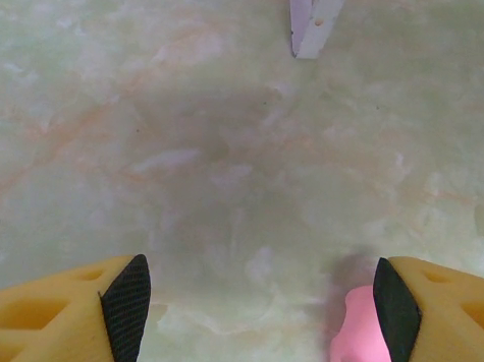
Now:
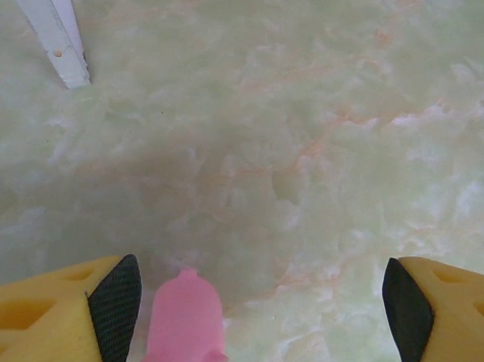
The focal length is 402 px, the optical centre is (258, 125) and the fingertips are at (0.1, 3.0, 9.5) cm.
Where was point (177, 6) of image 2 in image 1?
[409, 1]
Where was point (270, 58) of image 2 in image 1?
out of view
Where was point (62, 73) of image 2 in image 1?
[305, 41]
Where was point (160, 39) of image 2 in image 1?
[387, 30]
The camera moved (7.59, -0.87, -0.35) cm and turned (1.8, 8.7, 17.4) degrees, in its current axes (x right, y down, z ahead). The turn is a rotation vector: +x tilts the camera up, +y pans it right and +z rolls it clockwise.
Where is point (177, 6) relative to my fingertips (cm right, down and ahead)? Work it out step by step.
Same point in image 1: (409, 1)
Lens distortion: small
With the camera's turn undone = (409, 1) rotated by (-1.8, -8.7, -17.4) degrees = (303, -10)
Disparity in x = 303 - 177 = 126 px
Pixels from centre = 303 - 258 = 45 px
Depth = (focal length * move right - pixels from centre * move ahead) / disparity = (402 * 7.59 - 45 * (-0.35)) / 126 = (3051.18 - (-15.75)) / 126 = 3066.93 / 126 = 24.3 cm
Right of the camera = (x - centre x) * depth / focal length = (177 - 258) * 24.3 / 402 = -4.9 cm
Down from the camera = (y - centre y) * depth / focal length = (6 - 125) * 24.3 / 402 = -7.2 cm
Offset = (right, down, depth) - fingertips = (-4.9, -7.2, 24.3) - (0.1, 3.0, 9.5) = (-5.0, -10.2, 14.8) cm
Between the fingers? no
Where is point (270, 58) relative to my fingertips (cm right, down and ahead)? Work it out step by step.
Same point in image 1: out of view, so can't triangulate
Depth by eye ~ 23.7 cm
Right of the camera = (x - centre x) * depth / focal length = (270 - 258) * 23.7 / 402 = 0.7 cm
Down from the camera = (y - centre y) * depth / focal length = (58 - 125) * 23.7 / 402 = -3.9 cm
Offset = (right, down, depth) - fingertips = (0.7, -3.9, 23.7) - (0.1, 3.0, 9.5) = (0.6, -6.9, 14.2) cm
Between the fingers? no
